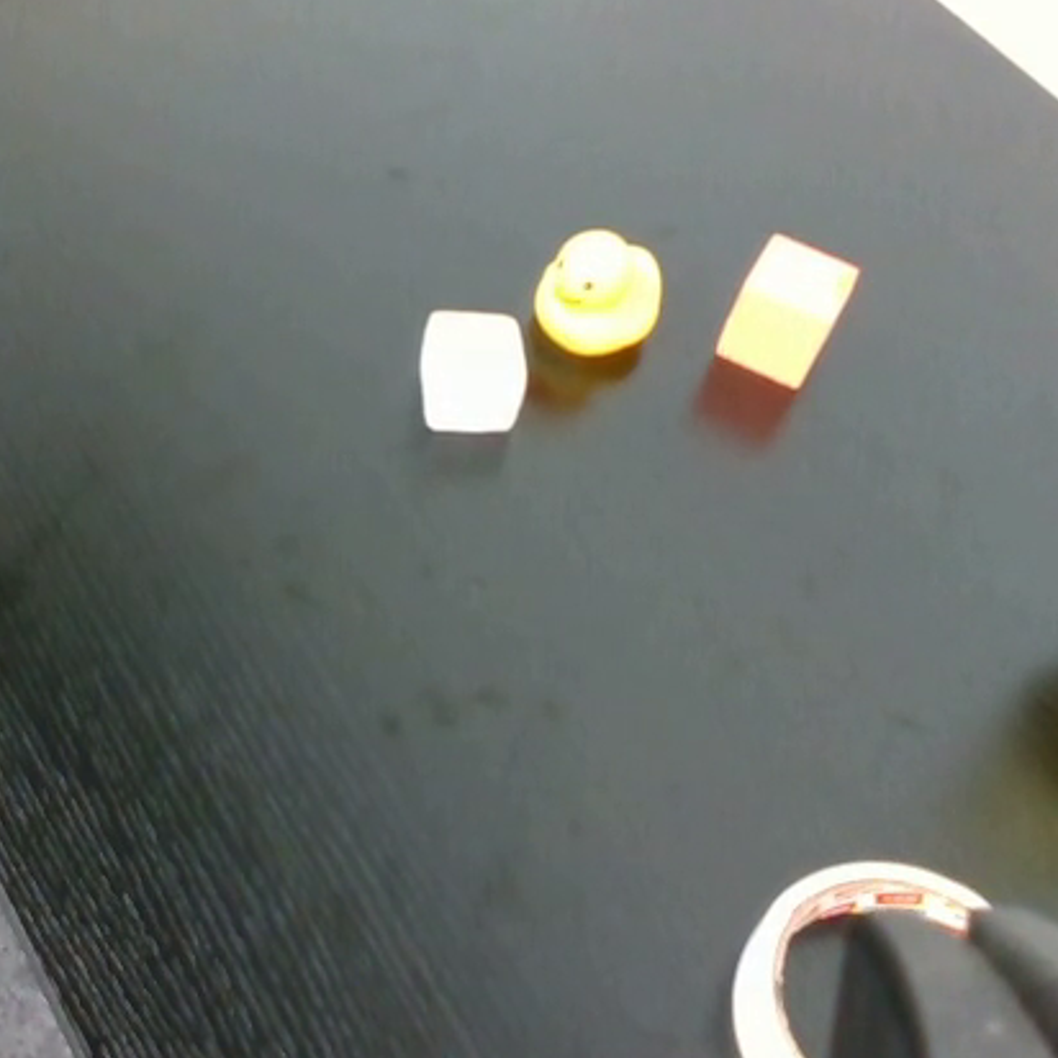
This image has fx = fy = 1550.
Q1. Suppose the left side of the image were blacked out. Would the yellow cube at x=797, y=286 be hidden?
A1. No

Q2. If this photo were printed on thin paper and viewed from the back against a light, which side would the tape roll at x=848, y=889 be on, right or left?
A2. Left

